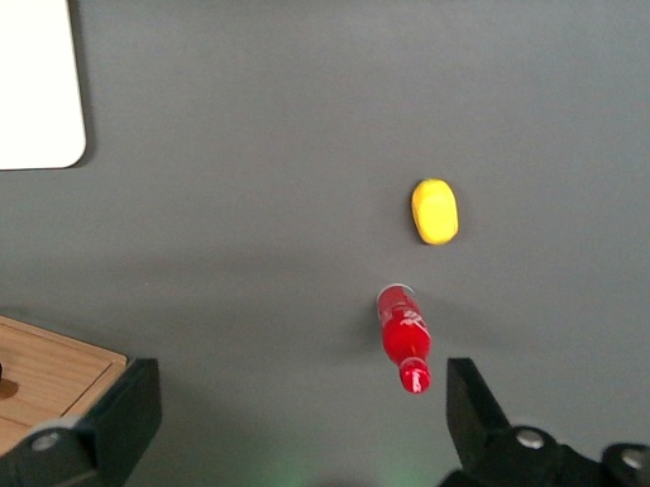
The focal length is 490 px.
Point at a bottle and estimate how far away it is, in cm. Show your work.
Location: (405, 335)
Edges: (383, 347), (426, 331)
Size in pixels = sqrt((426 - 383)^2 + (347 - 331)^2) = 46 px
Actual size ≈ 4.8 cm
Distance from the camera = focal length * actual size / size in pixels = 490 * 4.8 / 46 = 51.1 cm
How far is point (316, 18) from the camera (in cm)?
57.0
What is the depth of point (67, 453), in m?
0.09
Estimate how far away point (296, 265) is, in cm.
63.2
